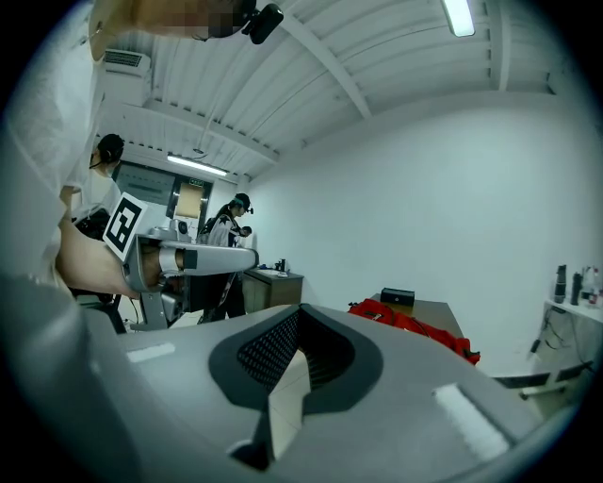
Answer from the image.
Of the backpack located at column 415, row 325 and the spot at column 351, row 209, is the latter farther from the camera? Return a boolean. true
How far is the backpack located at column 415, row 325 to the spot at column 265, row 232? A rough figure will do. ~258 centimetres
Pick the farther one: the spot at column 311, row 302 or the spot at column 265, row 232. the spot at column 265, row 232
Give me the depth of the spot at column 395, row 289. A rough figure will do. ~104 centimetres
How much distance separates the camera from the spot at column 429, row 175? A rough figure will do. ~93 centimetres
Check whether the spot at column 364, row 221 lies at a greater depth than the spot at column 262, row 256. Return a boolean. false
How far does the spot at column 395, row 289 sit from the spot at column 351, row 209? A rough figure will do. ~88 centimetres
